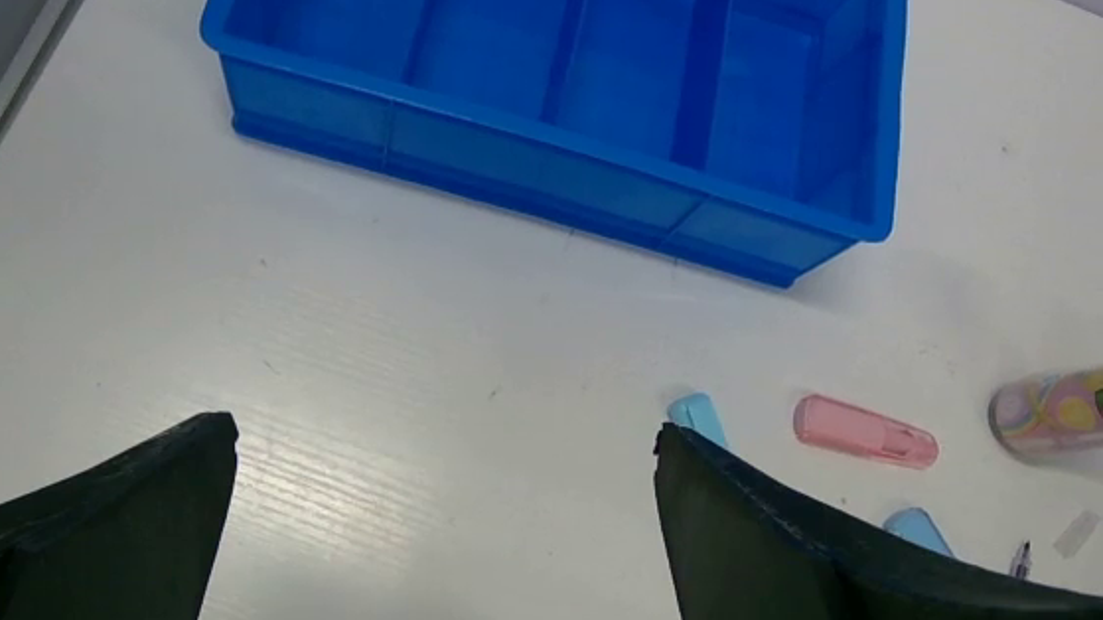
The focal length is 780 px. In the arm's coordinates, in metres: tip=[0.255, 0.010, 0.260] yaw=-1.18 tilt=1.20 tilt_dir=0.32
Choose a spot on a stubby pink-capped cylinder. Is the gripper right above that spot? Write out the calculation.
Stubby pink-capped cylinder: at (829, 423)
Going straight down, the gripper lands at: (366, 534)
Offset right in the image ≈ 0.251 m
Offset up in the image ≈ 0.063 m
Image right, in the arm's axes = (cos(yaw), sin(yaw)) = (cos(-1.18), sin(-1.18)) = (0.381, -0.925)
Image up, in the arm's axes = (-sin(yaw), cos(yaw)) = (0.925, 0.381)
Move = offset right * image right + offset up * image up = 0.251 * (0.381, -0.925) + 0.063 * (0.925, 0.381) = (0.154, -0.208) m
Goal = tip + move = (0.255, 0.010) + (0.154, -0.208) = (0.409, -0.198) m
Distance to move = sqrt(0.154^2 + (-0.208)^2) = 0.259 m
Lined up (within 0.02 m)? 0.259 >= 0.02, so no
